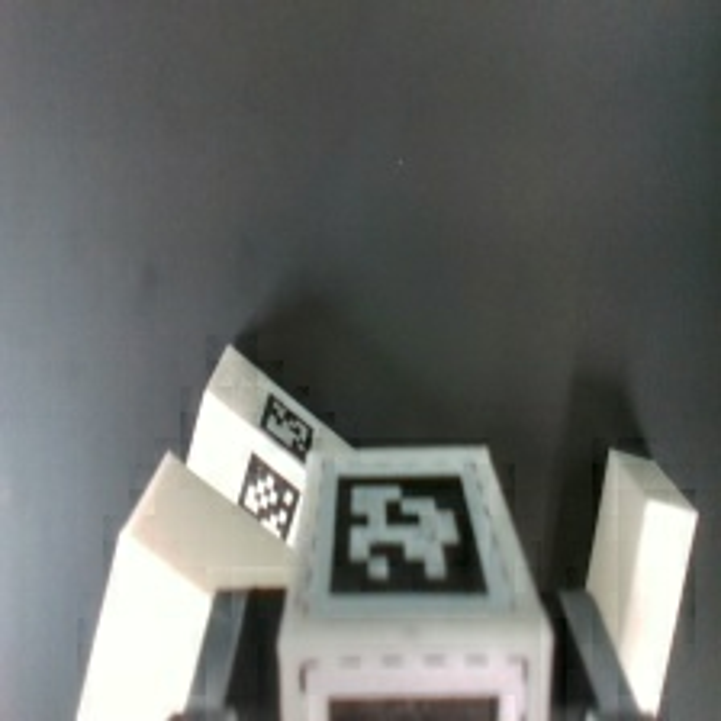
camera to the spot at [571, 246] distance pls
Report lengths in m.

approximately 0.208 m

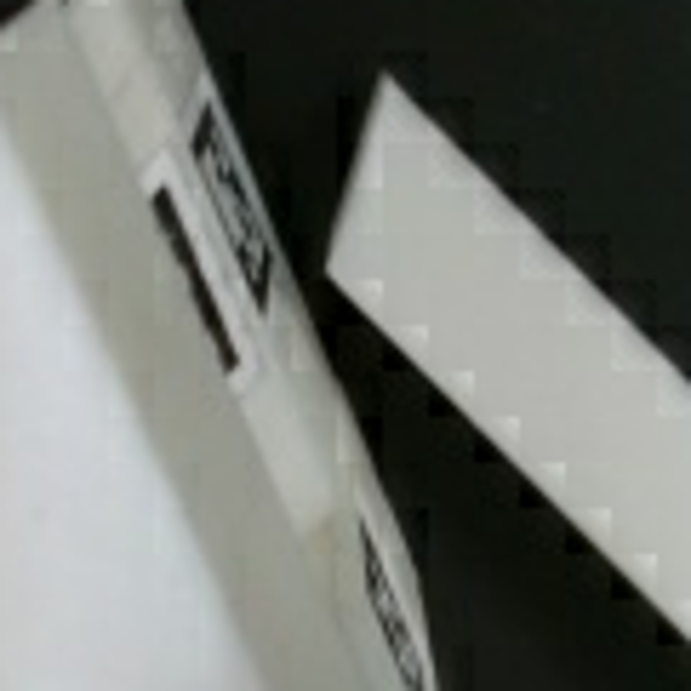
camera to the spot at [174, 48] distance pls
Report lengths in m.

approximately 0.150 m

